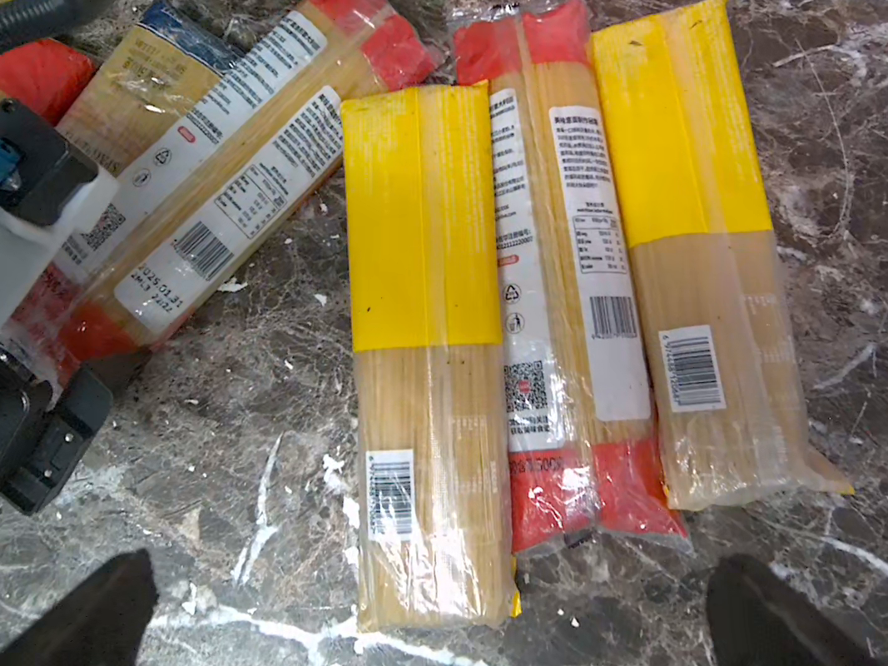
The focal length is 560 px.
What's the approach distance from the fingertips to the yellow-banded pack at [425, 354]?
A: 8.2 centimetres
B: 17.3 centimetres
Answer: B
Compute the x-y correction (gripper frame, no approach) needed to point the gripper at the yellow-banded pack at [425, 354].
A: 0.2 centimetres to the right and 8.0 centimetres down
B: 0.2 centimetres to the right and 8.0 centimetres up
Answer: A
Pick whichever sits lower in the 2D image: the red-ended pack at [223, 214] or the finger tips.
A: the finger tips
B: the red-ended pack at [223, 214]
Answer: A
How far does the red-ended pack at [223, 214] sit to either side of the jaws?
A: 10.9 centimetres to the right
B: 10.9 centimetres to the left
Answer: B
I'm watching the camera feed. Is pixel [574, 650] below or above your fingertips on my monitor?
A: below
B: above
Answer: A
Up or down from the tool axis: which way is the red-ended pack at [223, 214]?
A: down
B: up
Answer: A
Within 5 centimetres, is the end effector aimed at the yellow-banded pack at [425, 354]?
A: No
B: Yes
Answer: A
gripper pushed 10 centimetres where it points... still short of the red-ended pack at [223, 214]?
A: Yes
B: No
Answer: A
